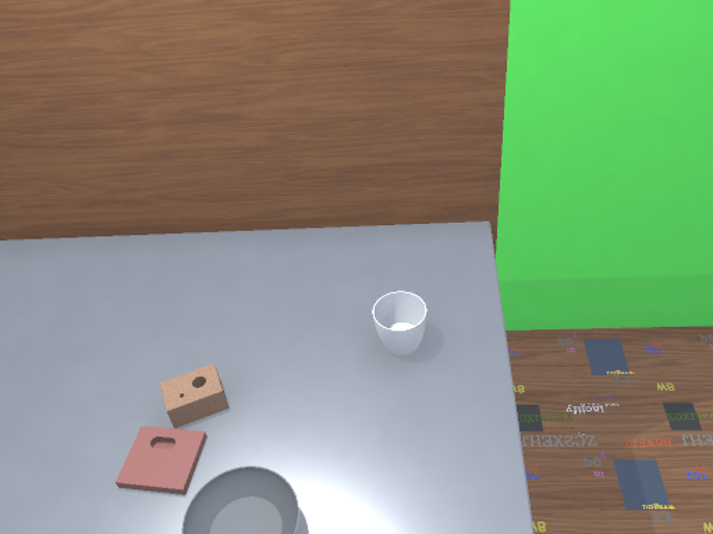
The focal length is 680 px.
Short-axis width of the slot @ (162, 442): 1.3 cm
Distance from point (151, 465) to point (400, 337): 28.5 cm
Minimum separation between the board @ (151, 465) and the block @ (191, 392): 0.6 cm
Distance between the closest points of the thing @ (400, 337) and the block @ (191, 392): 17.7 cm
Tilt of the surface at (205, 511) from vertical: 45°
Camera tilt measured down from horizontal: 43°
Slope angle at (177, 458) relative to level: 0°
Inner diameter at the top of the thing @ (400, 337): 5.7 cm
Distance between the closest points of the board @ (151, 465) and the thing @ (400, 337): 21.0 cm
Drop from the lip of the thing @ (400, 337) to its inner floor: 4.4 cm
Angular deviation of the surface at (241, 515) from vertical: 90°
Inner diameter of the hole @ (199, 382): 1.5 cm
